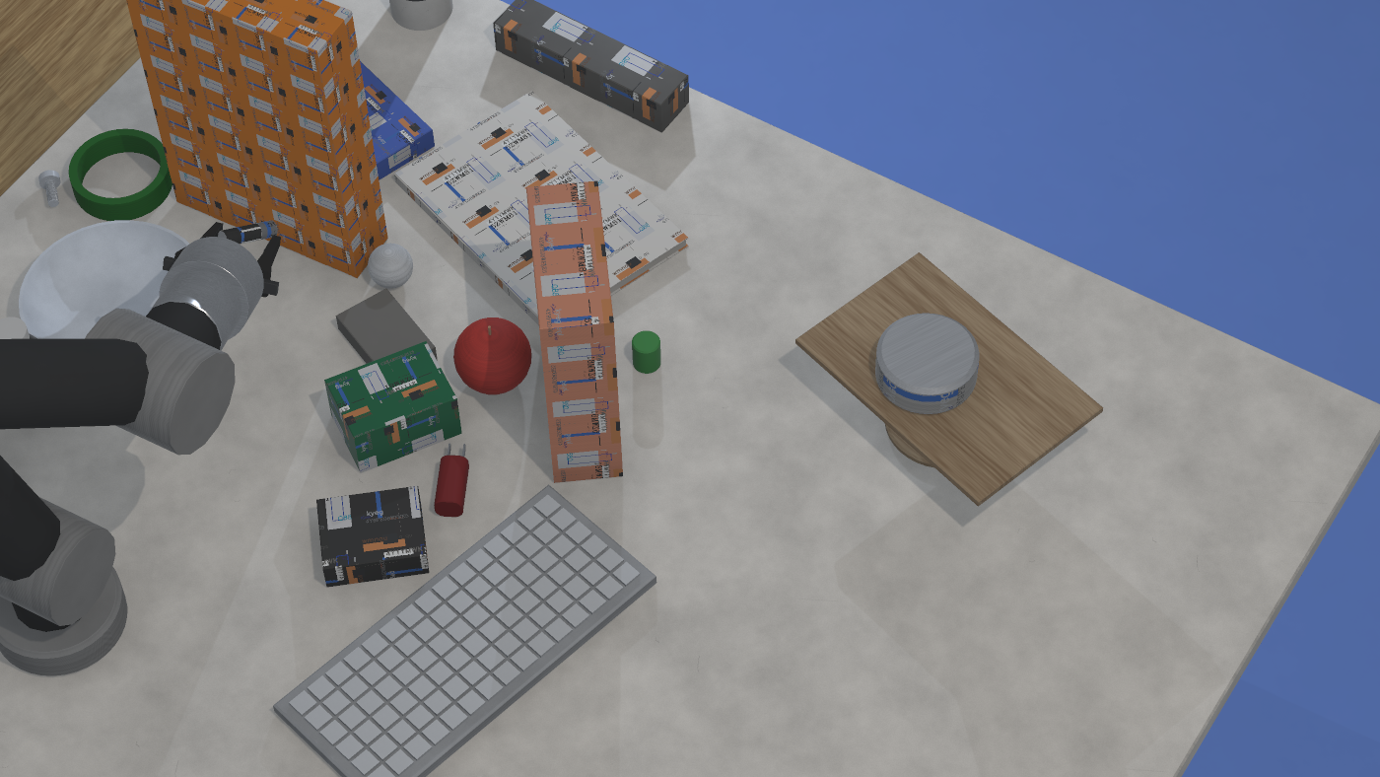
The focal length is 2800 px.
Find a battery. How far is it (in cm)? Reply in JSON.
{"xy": [250, 232], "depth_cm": 232.4}
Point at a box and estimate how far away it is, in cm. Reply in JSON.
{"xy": [393, 406], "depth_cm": 235.7}
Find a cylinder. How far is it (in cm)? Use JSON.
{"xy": [646, 352], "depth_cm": 241.5}
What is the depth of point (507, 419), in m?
2.41
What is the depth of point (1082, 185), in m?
3.39
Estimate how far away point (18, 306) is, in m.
2.50
